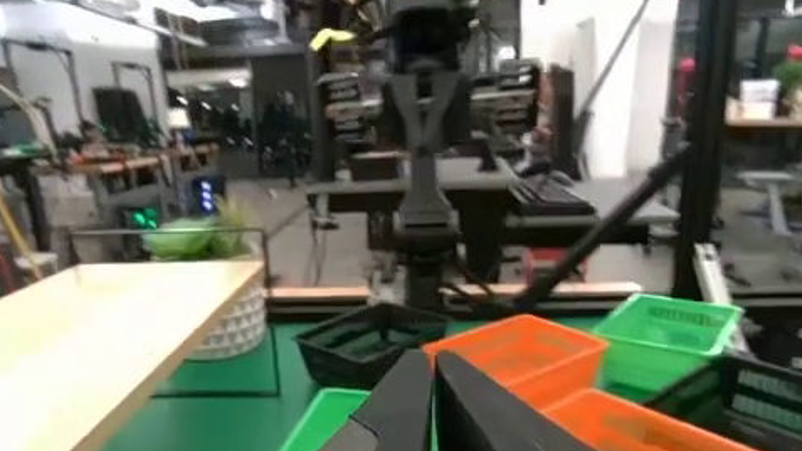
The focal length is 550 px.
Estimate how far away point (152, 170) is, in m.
4.369
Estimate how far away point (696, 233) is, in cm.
74.1
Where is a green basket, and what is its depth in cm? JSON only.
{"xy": [664, 332], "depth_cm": 64.5}
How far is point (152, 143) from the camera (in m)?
4.202
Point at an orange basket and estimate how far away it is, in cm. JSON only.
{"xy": [533, 354], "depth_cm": 60.2}
